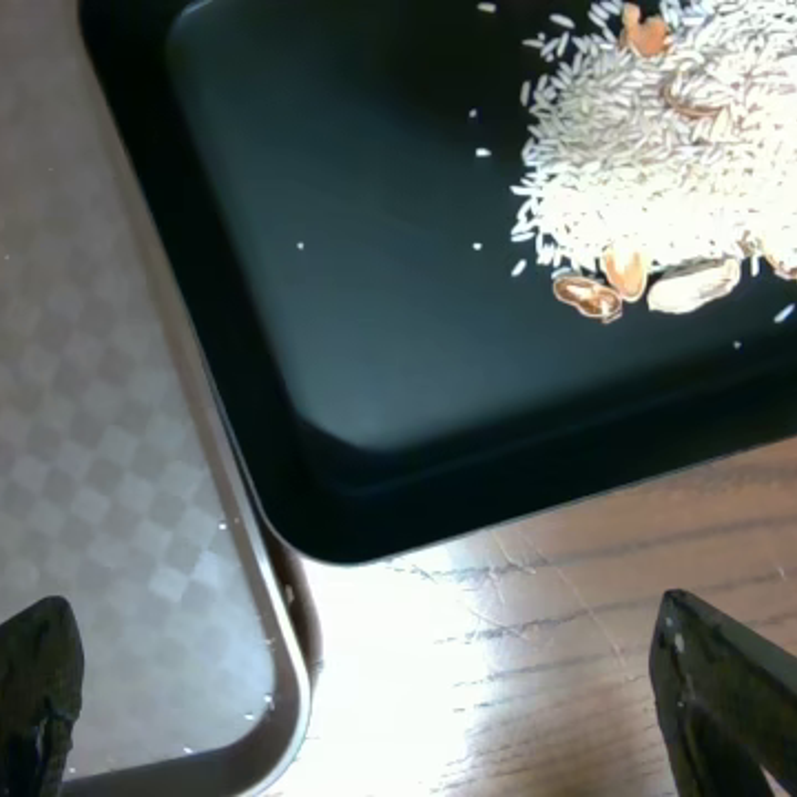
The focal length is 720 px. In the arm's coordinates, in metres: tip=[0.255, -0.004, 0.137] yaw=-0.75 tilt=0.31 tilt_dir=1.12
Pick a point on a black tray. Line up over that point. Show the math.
Black tray: pixel (443, 408)
Going straight down, the gripper lands at: (394, 440)
Offset right in the image ≈ 0.016 m
Offset up in the image ≈ 0.011 m
Image right, in the arm's axes = (cos(yaw), sin(yaw)) = (cos(-0.75), sin(-0.75)) = (0.732, -0.682)
Image up, in the arm's axes = (-sin(yaw), cos(yaw)) = (0.682, 0.732)
Move = offset right * image right + offset up * image up = 0.016 * (0.732, -0.682) + 0.011 * (0.682, 0.732) = (0.019, -0.003) m
Target = tip + move = (0.255, -0.004) + (0.019, -0.003) = (0.274, -0.007) m
Length of the move = sqrt(0.019^2 + (-0.003)^2) = 0.019 m
Lined up before moving (within 0.02 m)? 0.019 < 0.02, so yes
